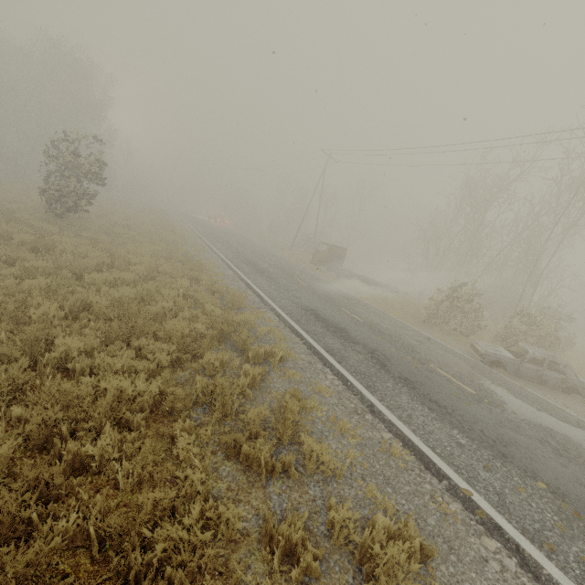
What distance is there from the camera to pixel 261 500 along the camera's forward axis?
12.3 ft

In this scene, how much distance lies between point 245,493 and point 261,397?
6.85ft

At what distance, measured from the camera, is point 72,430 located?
402cm

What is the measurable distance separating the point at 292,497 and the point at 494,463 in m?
4.02

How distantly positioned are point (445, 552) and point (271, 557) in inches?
90.9

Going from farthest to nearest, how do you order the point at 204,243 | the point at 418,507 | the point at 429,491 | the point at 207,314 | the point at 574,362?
the point at 204,243 > the point at 574,362 > the point at 207,314 > the point at 429,491 > the point at 418,507

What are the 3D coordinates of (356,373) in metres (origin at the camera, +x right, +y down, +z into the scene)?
(1.65, 2.10, 7.58)

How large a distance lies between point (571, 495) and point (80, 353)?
9072mm

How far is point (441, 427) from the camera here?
20.0ft

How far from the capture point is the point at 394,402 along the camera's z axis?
21.8 ft

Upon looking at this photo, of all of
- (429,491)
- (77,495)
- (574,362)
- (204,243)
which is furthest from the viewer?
(204,243)

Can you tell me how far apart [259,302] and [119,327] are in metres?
5.80

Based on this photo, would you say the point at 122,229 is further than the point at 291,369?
Yes

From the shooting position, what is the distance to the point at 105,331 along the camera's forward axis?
6.45 m

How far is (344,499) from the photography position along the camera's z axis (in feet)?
13.3

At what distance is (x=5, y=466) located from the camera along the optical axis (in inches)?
125

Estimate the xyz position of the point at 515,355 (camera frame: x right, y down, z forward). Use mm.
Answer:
(9778, 2739, 12797)

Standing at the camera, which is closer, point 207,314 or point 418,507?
point 418,507

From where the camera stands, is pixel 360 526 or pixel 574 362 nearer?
pixel 360 526

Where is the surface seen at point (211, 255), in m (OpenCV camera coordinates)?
(-5.26, -2.41, 19.02)

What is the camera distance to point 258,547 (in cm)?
323
